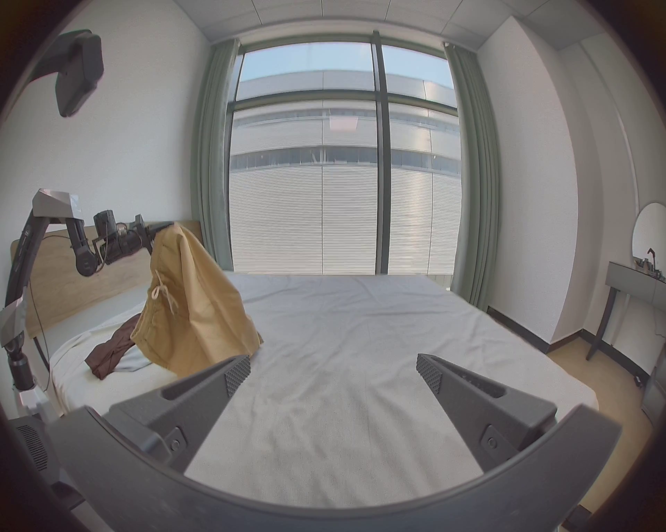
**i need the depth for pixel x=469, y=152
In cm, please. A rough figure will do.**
117

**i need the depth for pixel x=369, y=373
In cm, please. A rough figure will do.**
45

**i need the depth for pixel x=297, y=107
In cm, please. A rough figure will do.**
134

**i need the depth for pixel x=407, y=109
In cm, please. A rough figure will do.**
127

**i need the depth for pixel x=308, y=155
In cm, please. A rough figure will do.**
143

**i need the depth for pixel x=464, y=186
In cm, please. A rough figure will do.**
127

